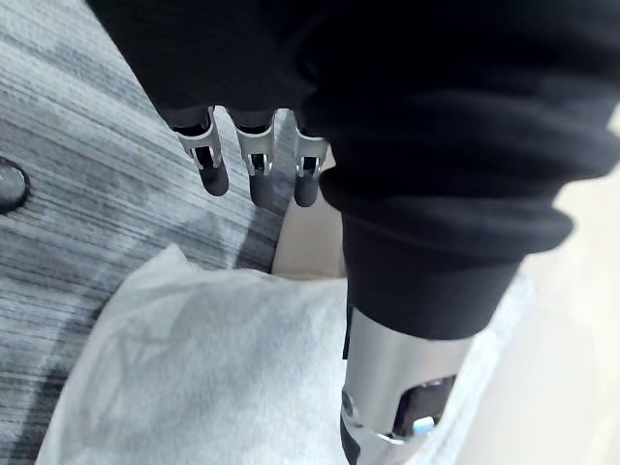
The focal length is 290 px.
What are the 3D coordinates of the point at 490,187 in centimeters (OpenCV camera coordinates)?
(3.0, -0.9, 5.0)

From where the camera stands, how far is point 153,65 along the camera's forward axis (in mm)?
74

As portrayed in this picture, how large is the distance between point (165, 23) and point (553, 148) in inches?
2.99

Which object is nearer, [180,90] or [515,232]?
[515,232]

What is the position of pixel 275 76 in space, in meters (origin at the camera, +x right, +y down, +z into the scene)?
(-0.010, -0.038, 0.068)

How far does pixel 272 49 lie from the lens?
0.06m

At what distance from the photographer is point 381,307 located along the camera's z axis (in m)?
0.07

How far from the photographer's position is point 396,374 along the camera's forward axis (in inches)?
2.85

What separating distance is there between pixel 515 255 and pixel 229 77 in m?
0.07

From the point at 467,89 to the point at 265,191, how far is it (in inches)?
5.84

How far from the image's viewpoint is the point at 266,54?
0.204ft

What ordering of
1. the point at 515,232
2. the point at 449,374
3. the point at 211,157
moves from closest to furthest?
1. the point at 515,232
2. the point at 449,374
3. the point at 211,157

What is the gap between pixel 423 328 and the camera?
66 millimetres

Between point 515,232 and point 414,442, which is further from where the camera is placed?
point 414,442

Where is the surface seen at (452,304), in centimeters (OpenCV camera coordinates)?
(2.9, 1.3, 6.2)

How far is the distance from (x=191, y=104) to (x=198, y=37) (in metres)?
0.03

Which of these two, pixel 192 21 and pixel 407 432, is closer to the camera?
pixel 192 21

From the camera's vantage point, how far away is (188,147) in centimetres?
14.6

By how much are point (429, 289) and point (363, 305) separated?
1.8cm

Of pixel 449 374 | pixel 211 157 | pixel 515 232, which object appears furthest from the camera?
pixel 211 157

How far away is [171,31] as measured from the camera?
0.203 feet

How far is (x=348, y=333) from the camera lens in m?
0.09
